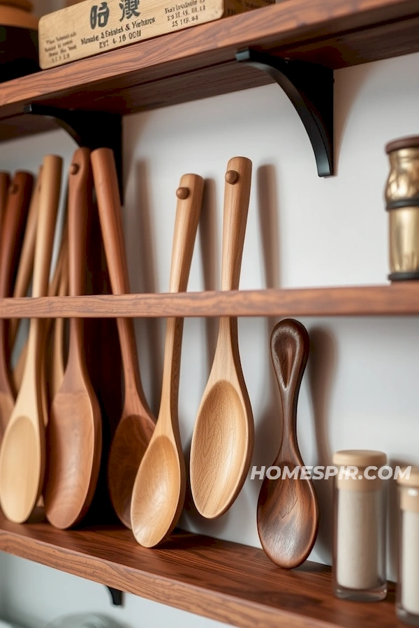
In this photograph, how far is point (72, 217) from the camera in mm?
993

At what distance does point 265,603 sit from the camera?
27.0 inches

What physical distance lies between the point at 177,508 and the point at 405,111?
498mm

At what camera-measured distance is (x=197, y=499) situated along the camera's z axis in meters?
0.84

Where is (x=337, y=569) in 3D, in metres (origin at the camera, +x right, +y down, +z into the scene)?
(0.12, 0.25, 0.72)

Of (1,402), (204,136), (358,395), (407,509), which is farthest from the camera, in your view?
(1,402)

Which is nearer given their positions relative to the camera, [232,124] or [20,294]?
[232,124]

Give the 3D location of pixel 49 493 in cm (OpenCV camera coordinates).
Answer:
(-21, 24, 100)

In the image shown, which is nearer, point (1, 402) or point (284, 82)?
point (284, 82)

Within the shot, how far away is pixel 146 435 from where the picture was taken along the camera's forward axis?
95cm

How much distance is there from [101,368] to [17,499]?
8.2 inches

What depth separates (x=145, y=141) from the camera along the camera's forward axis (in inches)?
40.2

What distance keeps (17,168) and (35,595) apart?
701 mm

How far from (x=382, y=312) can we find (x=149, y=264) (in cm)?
49

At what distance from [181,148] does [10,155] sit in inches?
15.9

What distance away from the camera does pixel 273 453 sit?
874 millimetres

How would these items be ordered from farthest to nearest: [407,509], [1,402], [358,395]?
[1,402] → [358,395] → [407,509]

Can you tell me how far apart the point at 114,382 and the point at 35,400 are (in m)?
0.11

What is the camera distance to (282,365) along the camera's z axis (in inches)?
32.2

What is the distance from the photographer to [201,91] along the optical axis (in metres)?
0.92

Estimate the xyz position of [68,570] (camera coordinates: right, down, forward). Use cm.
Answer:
(-16, 30, 87)

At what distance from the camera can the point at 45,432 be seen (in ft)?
3.32
